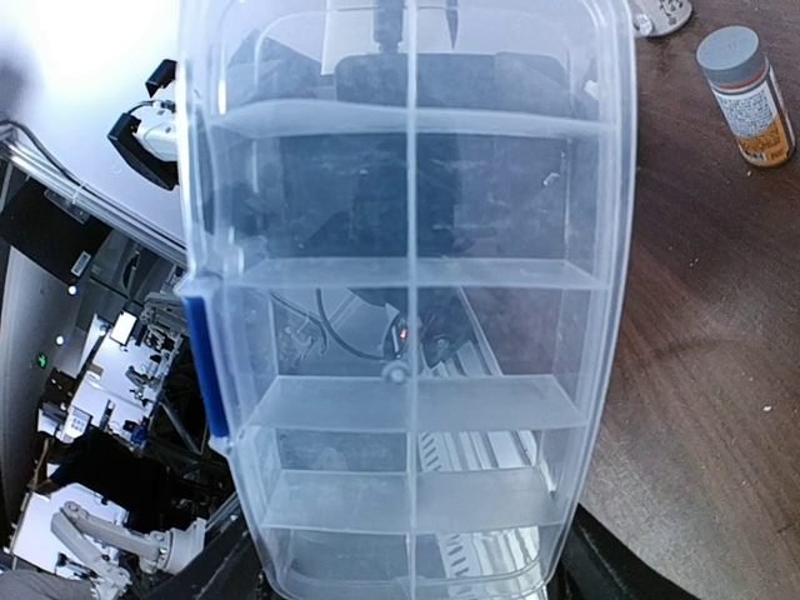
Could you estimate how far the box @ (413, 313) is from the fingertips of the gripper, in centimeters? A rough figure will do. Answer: Approx. 6 cm.
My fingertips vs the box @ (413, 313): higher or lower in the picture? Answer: Lower.
